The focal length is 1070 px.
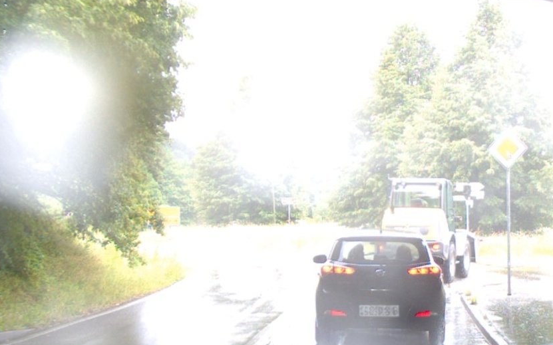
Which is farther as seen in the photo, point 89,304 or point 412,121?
point 412,121

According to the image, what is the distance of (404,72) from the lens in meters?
61.3

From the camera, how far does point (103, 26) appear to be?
650 inches

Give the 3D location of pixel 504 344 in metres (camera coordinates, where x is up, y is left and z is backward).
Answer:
(-2.01, -2.79, -12.92)

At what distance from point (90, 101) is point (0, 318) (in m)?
3.81

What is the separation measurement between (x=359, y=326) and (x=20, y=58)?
639cm

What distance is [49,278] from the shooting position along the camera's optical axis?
75.8 ft

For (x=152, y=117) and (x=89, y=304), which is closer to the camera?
(x=89, y=304)

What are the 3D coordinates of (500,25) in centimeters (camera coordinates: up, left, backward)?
(688, -1098, -5224)

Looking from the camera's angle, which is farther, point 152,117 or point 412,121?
point 412,121

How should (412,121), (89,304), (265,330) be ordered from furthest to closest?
(412,121), (89,304), (265,330)

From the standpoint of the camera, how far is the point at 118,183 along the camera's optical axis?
21.2 metres

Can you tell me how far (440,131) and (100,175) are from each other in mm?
32202

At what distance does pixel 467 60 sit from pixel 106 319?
38.4 m

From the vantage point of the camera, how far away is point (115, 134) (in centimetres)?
2063

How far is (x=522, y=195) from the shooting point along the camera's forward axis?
172 feet

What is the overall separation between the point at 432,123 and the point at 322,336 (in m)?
39.9

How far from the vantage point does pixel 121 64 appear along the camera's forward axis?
18.4 metres

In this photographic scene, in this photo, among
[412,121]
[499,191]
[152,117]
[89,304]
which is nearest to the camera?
[89,304]

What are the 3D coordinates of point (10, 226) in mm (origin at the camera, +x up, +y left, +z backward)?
(-1065, 5393, -22566)

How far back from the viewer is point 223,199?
76.8 meters

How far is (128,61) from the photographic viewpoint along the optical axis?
732 inches

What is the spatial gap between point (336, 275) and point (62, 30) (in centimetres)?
564
